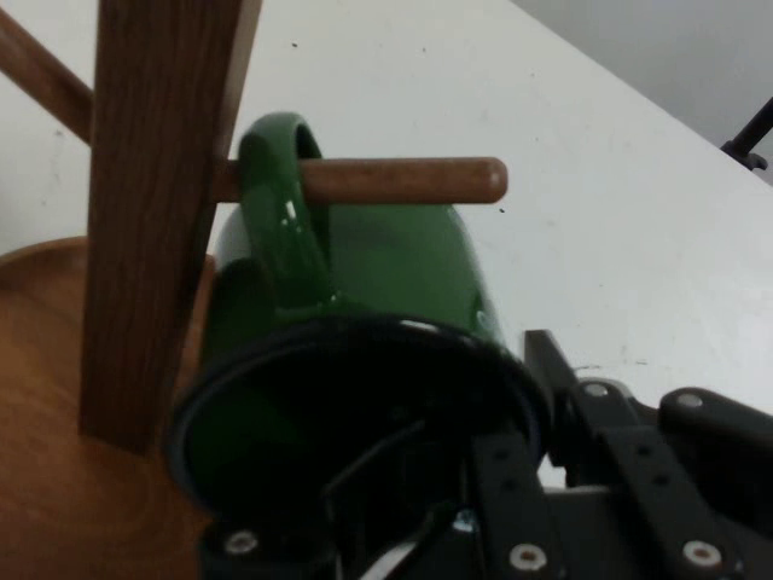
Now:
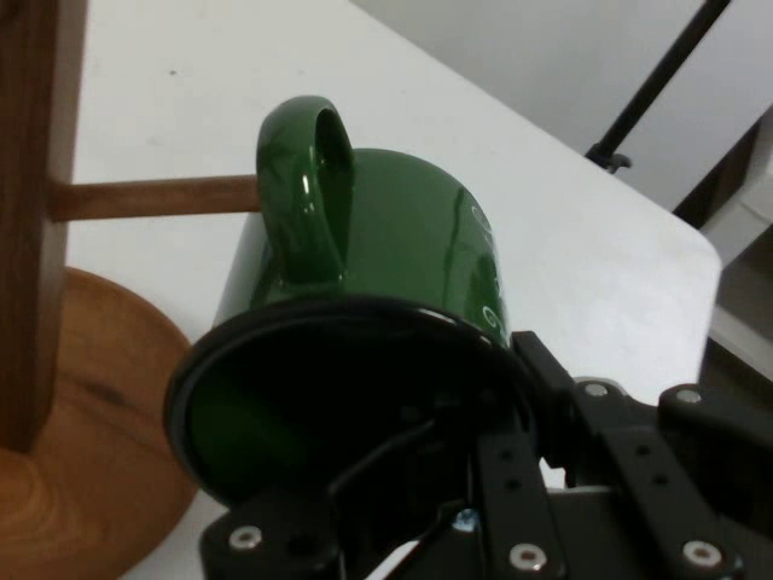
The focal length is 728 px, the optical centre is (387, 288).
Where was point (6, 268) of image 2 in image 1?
[151, 256]
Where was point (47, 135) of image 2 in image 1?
[222, 100]
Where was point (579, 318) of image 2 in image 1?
[727, 334]
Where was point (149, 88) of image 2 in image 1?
[270, 61]
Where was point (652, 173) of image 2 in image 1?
out of view
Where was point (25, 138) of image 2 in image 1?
[196, 102]
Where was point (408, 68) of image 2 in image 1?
[538, 48]
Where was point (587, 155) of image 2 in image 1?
[723, 149]
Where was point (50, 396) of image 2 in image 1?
[172, 393]
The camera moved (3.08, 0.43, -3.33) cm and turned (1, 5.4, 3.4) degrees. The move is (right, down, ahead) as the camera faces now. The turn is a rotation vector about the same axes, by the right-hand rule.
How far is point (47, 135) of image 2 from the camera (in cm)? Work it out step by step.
In image 1: (222, 100)
Lens distortion: small
Corrected for the turn = (222, 100) rotated by (-1, -5.4, -3.4) degrees = (138, 121)
Parallax in x = 138 - 47 = 91 px
Pixels from centre = 138 - 387 = -249 px
Depth = (focal length * move right - pixels from centre * move ahead) / parallax = (728 * 3.08 - (-249) * (-3.33)) / 91 = (2242.24 - 829.17) / 91 = 1413.07 / 91 = 15.5 cm
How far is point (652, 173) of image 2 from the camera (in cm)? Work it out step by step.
In image 1: out of view, so can't triangulate
Depth: about 95.9 cm
